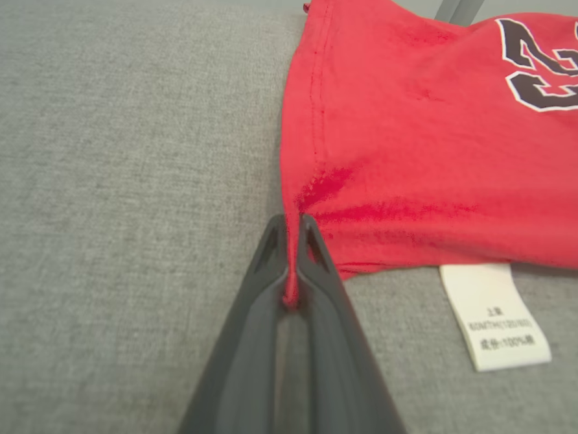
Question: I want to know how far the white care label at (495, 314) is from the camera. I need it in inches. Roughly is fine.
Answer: Approximately 4 inches.

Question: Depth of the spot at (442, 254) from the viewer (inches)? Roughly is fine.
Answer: Approximately 4 inches.

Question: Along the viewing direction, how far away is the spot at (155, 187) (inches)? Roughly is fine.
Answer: Approximately 4 inches.

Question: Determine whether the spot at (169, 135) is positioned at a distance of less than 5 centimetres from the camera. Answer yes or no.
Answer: No.

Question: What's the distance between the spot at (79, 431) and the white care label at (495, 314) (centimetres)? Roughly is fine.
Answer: Approximately 12 centimetres.

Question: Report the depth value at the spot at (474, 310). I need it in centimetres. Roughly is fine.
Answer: Approximately 10 centimetres.

